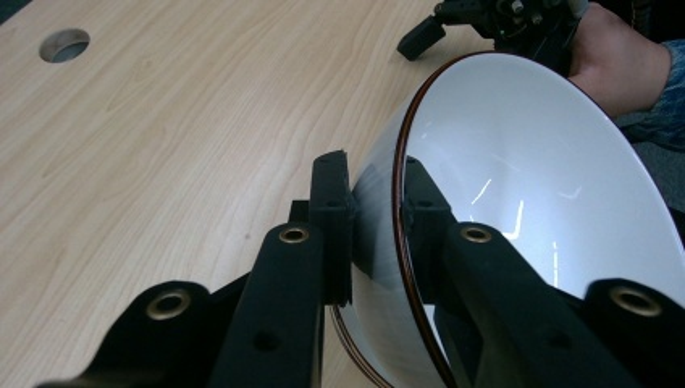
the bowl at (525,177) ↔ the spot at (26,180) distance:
37 cm
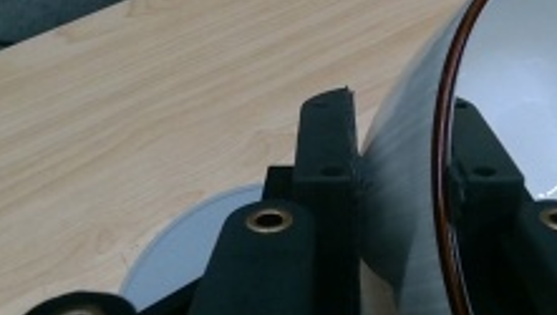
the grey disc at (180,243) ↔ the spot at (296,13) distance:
18 cm
